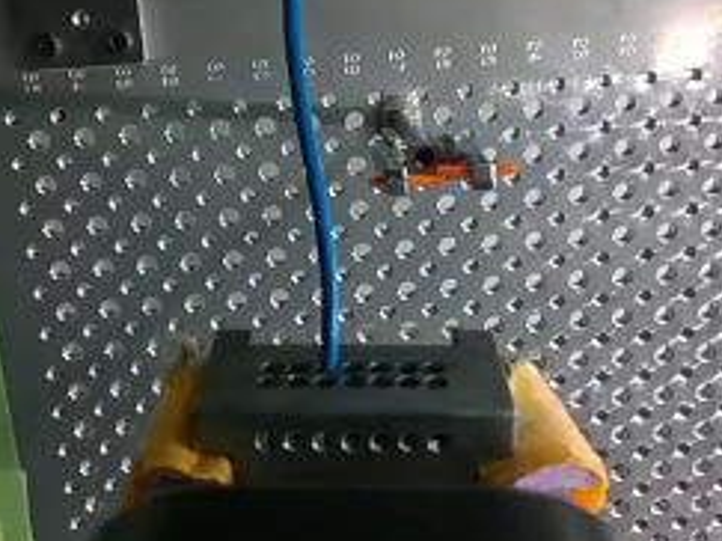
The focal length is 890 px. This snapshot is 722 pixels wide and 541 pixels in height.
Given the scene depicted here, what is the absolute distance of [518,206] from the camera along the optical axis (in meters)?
0.41

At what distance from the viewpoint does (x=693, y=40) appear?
394 millimetres

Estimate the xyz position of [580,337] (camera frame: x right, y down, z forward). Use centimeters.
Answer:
(10.4, 3.2, 42.7)

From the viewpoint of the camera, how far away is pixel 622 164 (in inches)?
16.03

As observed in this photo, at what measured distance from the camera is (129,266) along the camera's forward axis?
41.0 centimetres

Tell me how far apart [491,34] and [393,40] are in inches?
1.68

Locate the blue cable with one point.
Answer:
(313,188)

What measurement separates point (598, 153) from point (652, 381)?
0.379ft

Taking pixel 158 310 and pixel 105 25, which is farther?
pixel 158 310

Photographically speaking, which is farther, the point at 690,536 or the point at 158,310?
the point at 690,536

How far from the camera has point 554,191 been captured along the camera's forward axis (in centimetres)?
40.8

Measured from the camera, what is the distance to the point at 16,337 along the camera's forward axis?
0.42m

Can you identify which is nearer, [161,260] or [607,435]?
[161,260]

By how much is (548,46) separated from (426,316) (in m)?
0.13

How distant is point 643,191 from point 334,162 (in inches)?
5.56

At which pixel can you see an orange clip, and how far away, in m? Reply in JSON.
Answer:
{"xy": [441, 164], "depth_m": 0.249}

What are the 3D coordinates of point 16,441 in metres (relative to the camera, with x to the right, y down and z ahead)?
(-0.167, 0.083, 0.431)

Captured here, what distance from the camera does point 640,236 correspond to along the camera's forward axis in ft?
1.37

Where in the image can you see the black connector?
[355, 396]

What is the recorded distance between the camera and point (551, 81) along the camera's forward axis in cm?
39.7
